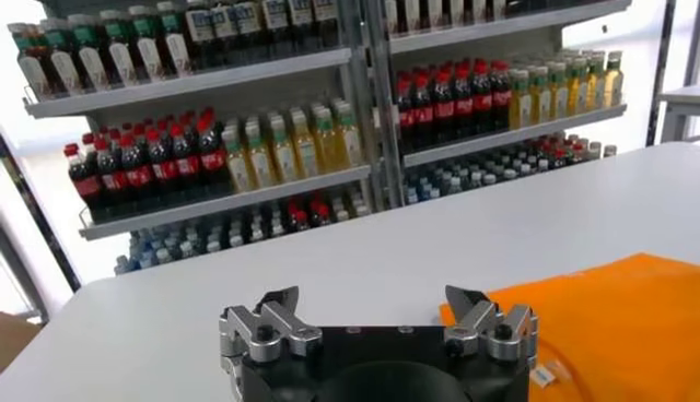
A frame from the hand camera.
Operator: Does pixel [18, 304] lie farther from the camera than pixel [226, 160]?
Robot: yep
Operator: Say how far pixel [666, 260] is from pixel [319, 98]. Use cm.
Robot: Roughly 115.8 cm.
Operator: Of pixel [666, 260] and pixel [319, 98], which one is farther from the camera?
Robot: Pixel [319, 98], by depth.
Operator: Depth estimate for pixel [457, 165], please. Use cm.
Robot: It's roughly 139.9 cm from the lens.
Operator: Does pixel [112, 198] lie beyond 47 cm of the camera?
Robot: yep
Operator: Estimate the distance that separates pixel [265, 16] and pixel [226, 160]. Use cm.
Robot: Looks like 42.6 cm.
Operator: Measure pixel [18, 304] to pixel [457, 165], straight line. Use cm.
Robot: Close to 214.9 cm.
